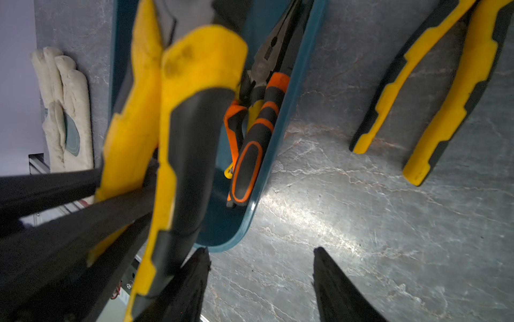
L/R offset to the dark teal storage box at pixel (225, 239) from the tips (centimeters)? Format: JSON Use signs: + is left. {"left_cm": 2.6}
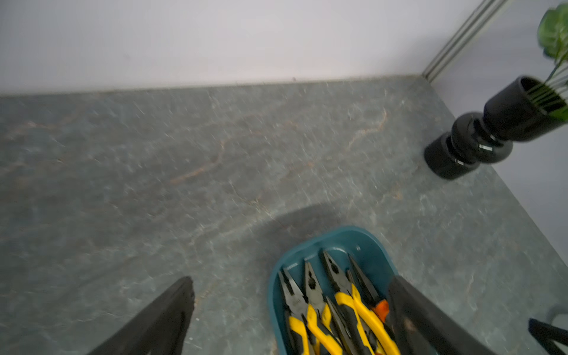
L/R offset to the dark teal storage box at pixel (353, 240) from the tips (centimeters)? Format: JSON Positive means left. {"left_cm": -9.6}
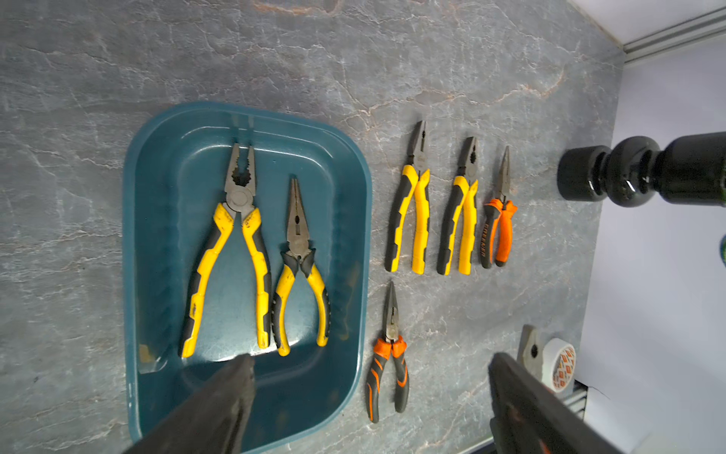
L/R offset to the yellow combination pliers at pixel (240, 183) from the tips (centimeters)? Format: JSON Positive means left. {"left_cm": 11.2}
